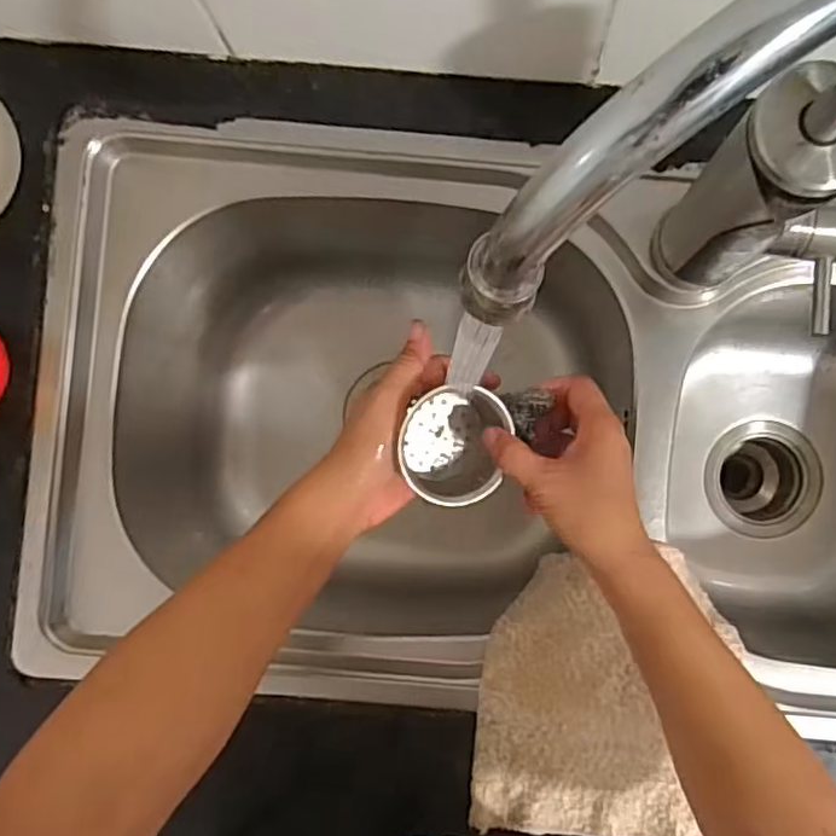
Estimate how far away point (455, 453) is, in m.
0.430
